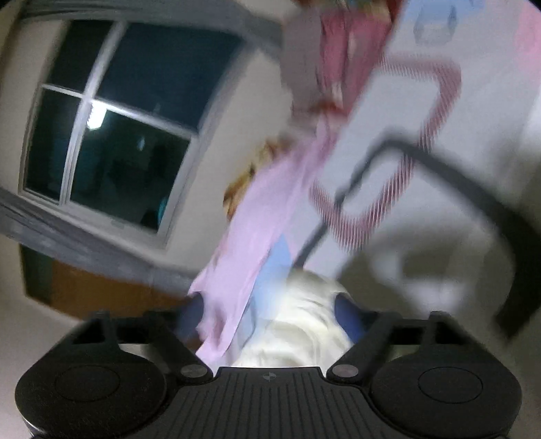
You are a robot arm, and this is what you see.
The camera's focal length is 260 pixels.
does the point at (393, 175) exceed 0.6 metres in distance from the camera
no
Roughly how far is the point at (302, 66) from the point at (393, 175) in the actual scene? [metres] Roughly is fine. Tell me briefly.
Approximately 1.1 metres.
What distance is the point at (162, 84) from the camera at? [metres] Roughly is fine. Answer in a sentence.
The camera is 1.4 metres from the point at (162, 84).
